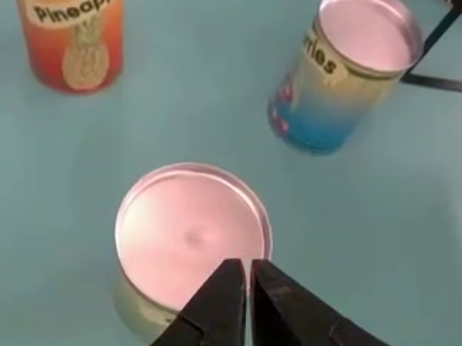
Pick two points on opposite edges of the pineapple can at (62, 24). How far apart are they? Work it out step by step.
Real span: about 6.0 cm
Opposite edges: (23, 24), (123, 24)
Span in pixels = 123 - 23 = 100 px
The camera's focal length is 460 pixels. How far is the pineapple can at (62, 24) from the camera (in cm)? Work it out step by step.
Depth = focal length * real span / span in pixels = 460 * 6.0 / 100 = 27.6 cm
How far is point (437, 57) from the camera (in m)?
0.416
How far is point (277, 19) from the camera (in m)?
0.396
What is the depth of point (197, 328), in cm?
7.1
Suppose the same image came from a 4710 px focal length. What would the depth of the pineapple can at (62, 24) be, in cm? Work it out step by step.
Depth = focal length * real span / span in pixels = 4710 * 6.0 / 100 = 282.6 cm
